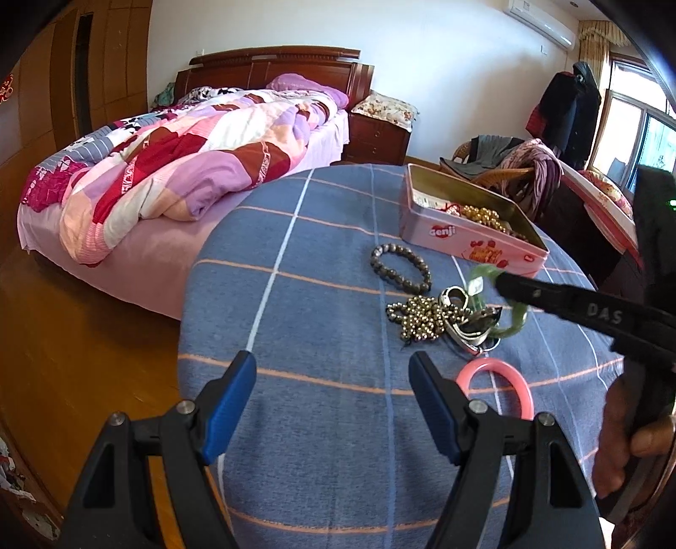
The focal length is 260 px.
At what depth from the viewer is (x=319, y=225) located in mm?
266

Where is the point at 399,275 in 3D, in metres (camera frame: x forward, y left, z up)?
(0.223, -0.062, 0.011)

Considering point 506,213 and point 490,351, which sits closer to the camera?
point 490,351

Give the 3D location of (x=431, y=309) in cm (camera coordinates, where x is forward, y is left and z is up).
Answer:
(18.8, -7.8, -1.7)

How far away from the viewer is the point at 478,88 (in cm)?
154.7

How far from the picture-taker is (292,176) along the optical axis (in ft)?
1.080

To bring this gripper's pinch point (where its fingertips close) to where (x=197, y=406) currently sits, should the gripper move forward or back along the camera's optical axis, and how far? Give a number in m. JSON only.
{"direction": "back", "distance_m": 0.060}

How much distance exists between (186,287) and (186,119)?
87.0cm

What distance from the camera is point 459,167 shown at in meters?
1.184

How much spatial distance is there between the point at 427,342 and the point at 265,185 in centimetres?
26.3

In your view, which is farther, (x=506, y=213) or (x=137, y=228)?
(x=137, y=228)

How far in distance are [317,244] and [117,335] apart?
3.174ft

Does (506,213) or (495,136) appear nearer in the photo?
(506,213)

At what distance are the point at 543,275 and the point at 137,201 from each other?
78.9 centimetres

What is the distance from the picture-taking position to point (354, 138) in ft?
6.199

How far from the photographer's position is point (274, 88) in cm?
156.4

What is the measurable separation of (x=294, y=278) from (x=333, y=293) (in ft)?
0.110

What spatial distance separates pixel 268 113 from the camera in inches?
30.07

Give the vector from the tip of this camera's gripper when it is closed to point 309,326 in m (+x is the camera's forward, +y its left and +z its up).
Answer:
(0.047, 0.014, 0.008)

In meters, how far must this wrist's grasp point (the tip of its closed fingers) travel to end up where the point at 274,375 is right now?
0.040

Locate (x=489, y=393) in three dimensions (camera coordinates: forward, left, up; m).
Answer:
(0.156, -0.120, -0.079)

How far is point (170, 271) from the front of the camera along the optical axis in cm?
54.5

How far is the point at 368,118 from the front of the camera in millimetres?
1743

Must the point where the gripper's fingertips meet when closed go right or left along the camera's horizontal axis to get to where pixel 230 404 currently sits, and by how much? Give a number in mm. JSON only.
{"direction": "left", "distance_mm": 35}

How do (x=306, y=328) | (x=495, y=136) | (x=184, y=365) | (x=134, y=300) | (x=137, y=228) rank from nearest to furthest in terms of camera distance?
(x=184, y=365)
(x=306, y=328)
(x=137, y=228)
(x=134, y=300)
(x=495, y=136)

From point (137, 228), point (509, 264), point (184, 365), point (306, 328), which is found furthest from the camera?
point (137, 228)

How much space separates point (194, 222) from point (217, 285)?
398 millimetres
